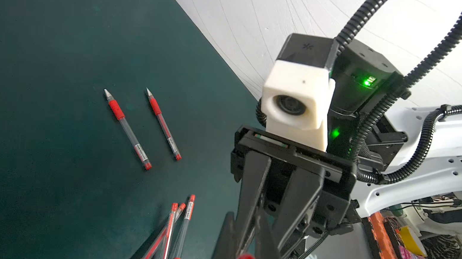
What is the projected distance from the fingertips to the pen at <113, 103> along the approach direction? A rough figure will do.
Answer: Still 0.21 meters.
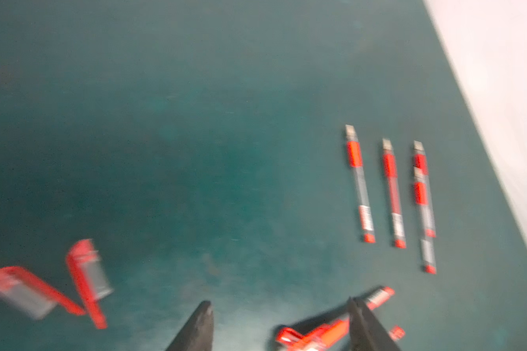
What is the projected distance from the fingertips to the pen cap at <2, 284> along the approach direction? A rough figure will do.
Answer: Still 0.04 meters.
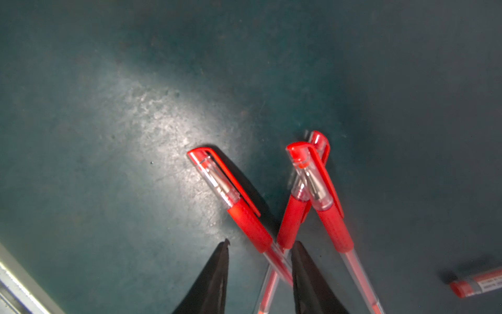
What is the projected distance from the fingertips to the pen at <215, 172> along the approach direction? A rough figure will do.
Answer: Still 0.02 meters.
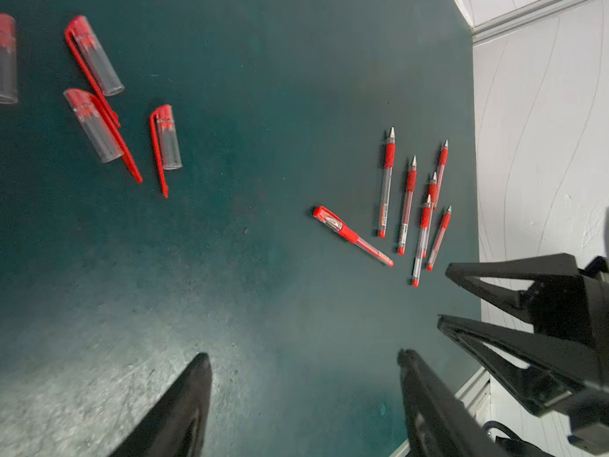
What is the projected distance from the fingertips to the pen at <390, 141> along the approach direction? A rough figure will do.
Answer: Still 0.31 meters.
